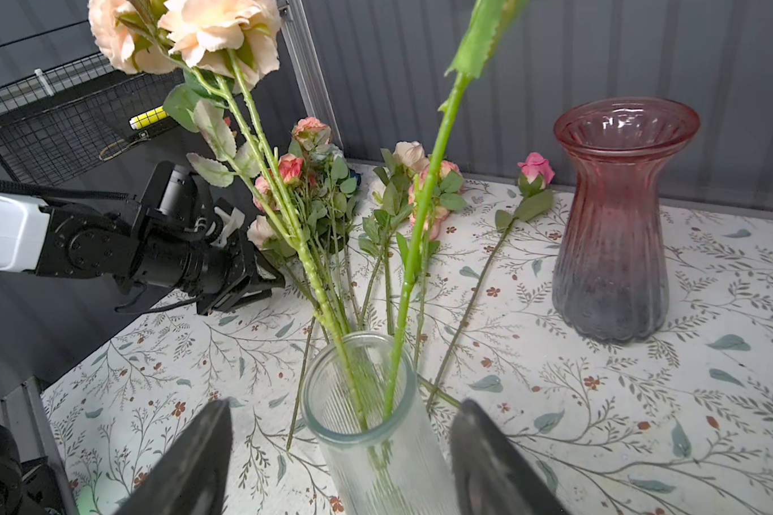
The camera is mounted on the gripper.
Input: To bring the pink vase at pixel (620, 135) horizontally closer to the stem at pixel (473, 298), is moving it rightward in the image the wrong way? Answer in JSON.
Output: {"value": "yes"}
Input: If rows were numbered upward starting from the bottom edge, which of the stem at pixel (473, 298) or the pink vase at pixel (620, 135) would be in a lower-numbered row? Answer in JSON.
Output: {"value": "the stem"}
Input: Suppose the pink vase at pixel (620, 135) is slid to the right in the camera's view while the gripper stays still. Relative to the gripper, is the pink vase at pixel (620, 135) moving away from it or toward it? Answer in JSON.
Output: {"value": "away from it"}
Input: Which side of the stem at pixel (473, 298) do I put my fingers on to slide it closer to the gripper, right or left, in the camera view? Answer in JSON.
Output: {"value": "right"}
